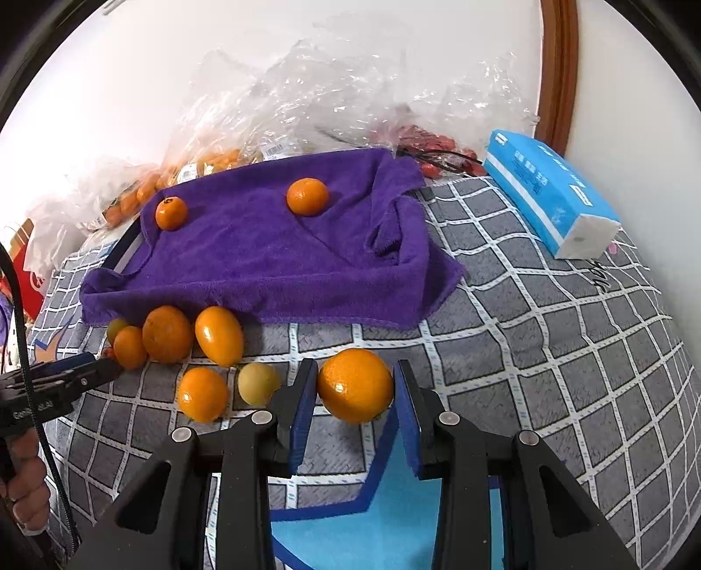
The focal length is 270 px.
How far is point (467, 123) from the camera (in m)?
0.311
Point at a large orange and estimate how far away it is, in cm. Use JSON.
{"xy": [354, 384], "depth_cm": 10.5}
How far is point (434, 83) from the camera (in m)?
0.324
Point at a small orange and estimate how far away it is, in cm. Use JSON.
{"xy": [307, 194], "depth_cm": 23.4}
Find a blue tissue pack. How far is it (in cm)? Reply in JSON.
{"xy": [568, 214], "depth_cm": 16.0}
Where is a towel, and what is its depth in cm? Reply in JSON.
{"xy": [317, 282], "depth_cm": 15.3}
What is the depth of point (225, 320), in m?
0.156
